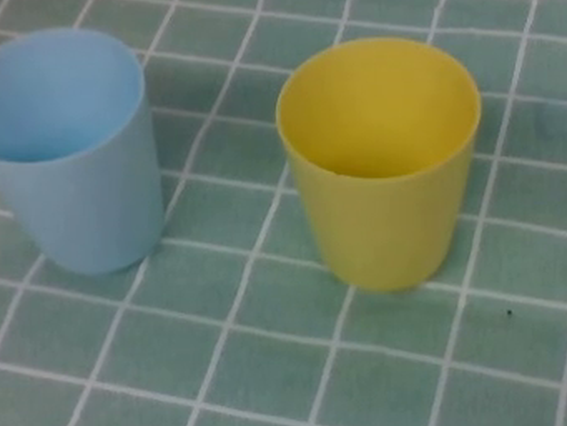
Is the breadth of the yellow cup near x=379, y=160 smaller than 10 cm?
yep
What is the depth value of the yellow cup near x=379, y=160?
45.0 cm
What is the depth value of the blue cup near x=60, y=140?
45.1 cm
